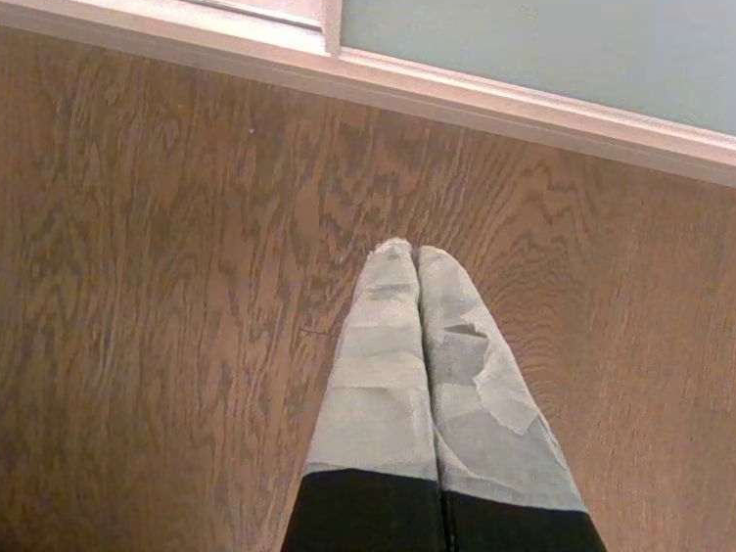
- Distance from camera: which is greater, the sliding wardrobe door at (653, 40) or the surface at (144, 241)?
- The surface at (144, 241)
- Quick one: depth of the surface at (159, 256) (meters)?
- 0.608 m
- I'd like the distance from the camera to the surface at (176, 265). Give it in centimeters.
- 60.9 cm
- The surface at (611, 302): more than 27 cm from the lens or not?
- Yes
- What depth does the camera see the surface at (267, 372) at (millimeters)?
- 615 mm
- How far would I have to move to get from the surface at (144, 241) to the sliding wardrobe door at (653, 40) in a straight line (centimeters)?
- 46.2 cm
